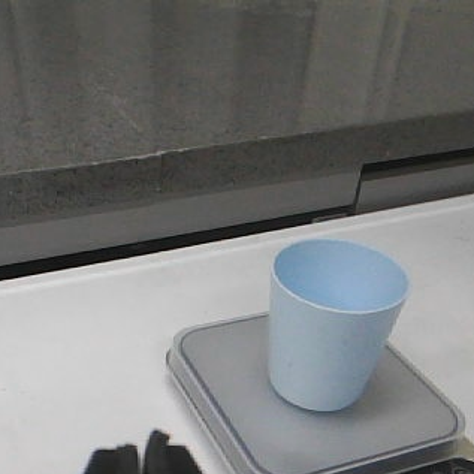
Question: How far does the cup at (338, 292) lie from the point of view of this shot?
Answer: ~44.1 cm

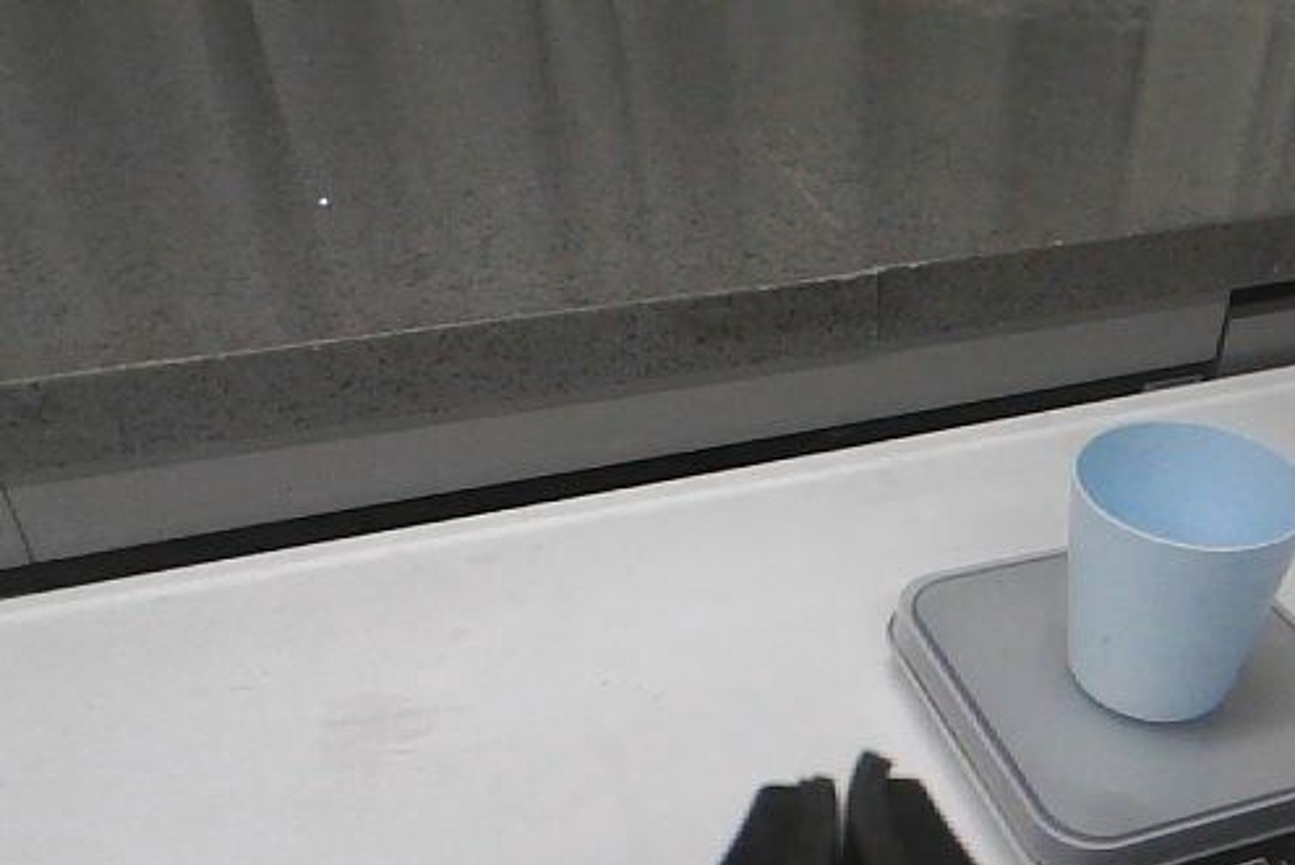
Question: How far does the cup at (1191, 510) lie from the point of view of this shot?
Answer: ~44.0 cm

